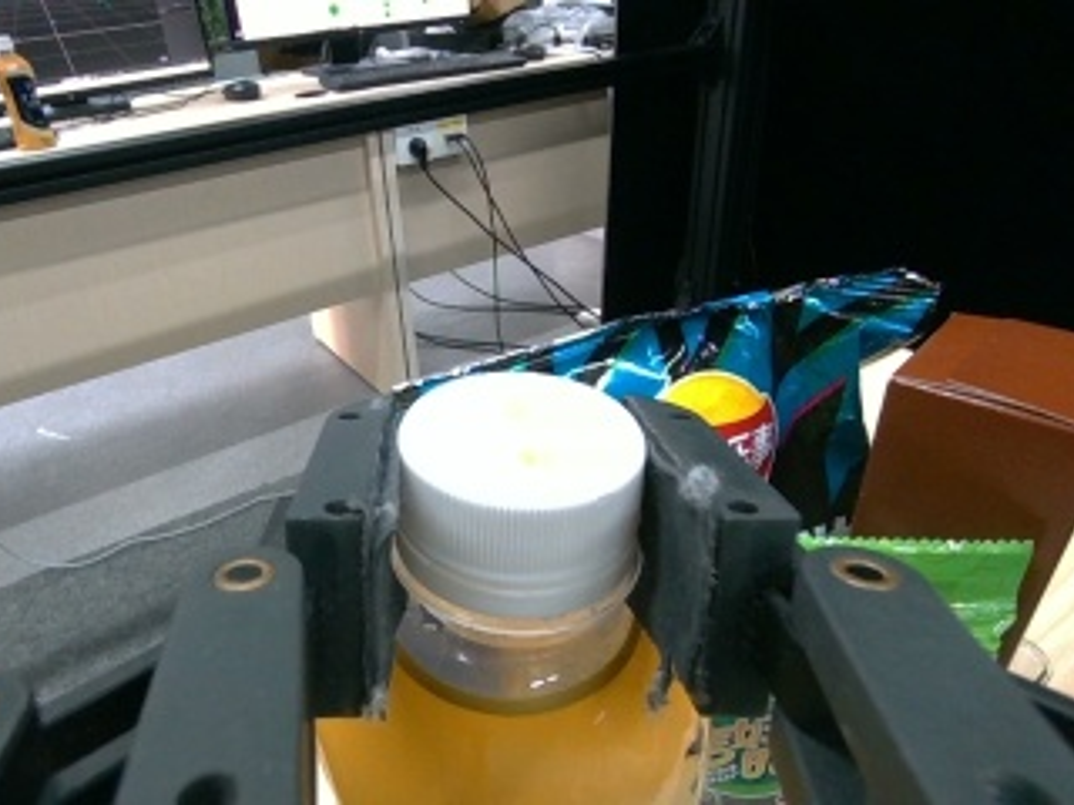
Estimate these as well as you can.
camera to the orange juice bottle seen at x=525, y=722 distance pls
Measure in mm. Seen from the camera, the orange juice bottle seen at x=525, y=722 lies at a depth of 80mm.
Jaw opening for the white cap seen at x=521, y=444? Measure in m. The true width of the white cap seen at x=521, y=444 is 0.024m.
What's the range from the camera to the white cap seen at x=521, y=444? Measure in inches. From the viewpoint of this photo, the white cap seen at x=521, y=444 is 3.1in away.
